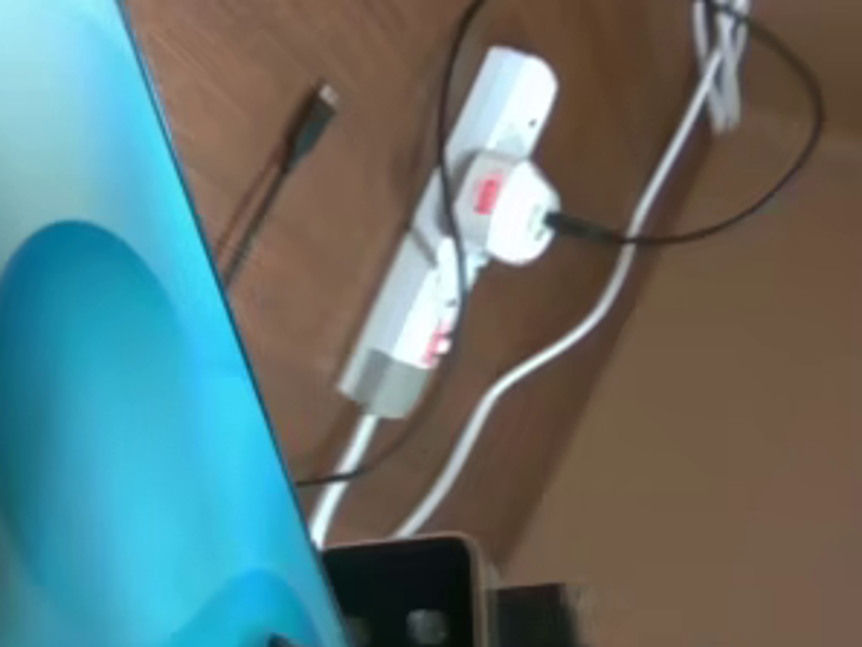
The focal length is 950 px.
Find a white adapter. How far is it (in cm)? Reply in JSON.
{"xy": [503, 192], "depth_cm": 45.4}
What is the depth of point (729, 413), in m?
0.794
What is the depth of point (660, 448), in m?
0.815
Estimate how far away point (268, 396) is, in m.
0.450
